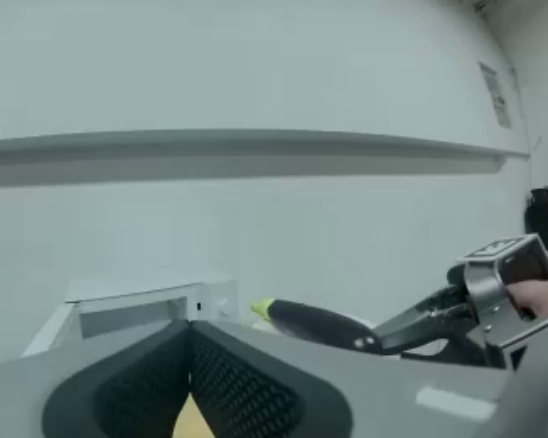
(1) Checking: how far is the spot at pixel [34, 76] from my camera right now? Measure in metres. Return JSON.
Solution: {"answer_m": 0.540}
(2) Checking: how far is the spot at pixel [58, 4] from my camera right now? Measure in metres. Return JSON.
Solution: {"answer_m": 0.547}
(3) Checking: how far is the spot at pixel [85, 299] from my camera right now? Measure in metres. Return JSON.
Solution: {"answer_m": 0.457}
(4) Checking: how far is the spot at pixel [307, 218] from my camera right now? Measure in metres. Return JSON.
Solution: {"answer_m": 1.157}
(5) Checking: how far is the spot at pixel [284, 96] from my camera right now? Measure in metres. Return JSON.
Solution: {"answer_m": 0.938}
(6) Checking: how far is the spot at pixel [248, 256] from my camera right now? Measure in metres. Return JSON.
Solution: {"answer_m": 1.036}
